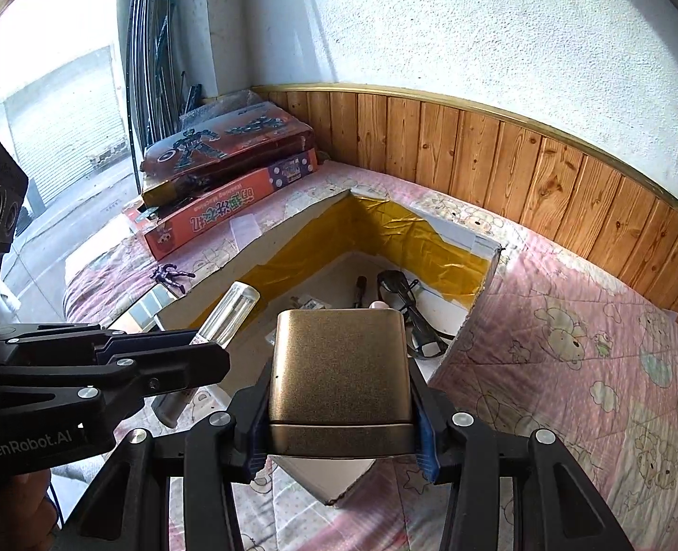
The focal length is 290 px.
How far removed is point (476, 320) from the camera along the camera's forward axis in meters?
0.361

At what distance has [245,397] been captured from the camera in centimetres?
8.6

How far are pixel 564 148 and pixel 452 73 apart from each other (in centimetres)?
27.1

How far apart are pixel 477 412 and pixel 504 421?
0.036m

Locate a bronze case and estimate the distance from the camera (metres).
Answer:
[340,375], 0.087 metres

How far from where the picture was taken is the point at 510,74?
0.384 m

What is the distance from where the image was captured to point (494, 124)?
0.466 m

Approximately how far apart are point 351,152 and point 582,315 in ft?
2.224

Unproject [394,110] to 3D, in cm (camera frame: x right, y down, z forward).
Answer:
(13.0, -38.9, 59.8)

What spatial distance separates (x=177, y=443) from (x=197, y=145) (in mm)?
804

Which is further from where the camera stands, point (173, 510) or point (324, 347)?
point (173, 510)

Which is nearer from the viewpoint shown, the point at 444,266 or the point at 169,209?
the point at 444,266

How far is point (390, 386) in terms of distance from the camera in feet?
0.276

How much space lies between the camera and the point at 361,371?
87 mm

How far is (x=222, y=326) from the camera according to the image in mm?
130

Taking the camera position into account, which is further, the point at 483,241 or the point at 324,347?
the point at 483,241

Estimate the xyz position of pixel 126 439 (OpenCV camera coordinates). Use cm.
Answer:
(-6.2, 4.7, 5.7)

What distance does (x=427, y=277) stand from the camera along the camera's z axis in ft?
1.286
